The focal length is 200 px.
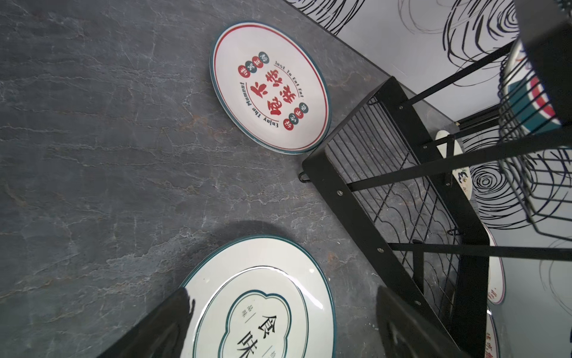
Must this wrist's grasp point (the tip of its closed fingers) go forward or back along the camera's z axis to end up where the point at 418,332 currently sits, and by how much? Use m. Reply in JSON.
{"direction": "back", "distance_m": 0.028}

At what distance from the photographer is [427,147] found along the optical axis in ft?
1.391

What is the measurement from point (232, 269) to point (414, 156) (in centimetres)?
44.3

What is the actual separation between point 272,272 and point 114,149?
0.209 m

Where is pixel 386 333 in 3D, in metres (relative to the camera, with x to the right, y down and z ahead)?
(0.044, 0.061, 0.087)

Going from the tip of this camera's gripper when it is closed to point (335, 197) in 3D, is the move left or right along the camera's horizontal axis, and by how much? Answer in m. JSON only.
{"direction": "right", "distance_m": 0.070}

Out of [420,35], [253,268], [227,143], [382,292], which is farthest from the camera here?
[420,35]

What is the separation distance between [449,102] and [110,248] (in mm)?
918

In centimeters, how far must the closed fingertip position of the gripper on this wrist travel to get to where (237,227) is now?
16.1

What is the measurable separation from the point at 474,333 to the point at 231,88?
1.791 ft

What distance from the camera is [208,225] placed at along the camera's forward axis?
228 mm

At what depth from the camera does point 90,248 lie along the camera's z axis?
0.175 metres

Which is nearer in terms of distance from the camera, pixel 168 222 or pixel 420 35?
pixel 168 222

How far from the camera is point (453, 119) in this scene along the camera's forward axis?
75.6 cm

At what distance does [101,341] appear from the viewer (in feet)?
0.542

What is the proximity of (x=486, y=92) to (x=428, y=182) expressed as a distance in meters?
0.432

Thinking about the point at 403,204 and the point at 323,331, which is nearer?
the point at 323,331

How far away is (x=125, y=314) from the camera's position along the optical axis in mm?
176

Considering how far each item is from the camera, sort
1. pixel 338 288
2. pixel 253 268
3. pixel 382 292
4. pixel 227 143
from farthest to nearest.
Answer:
pixel 338 288
pixel 227 143
pixel 253 268
pixel 382 292

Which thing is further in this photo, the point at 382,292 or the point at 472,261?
the point at 472,261

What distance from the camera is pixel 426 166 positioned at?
18.3 cm

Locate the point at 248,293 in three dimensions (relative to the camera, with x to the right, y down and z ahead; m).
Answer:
(-0.042, 0.120, 0.231)

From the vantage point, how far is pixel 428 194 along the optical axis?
44.9 centimetres

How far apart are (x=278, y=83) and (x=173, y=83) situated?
15.3 centimetres

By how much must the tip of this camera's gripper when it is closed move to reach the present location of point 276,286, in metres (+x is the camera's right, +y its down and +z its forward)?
(-0.009, 0.071, 0.154)

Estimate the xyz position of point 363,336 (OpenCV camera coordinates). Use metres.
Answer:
(0.117, 0.217, 0.300)

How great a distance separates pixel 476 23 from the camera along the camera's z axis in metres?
0.455
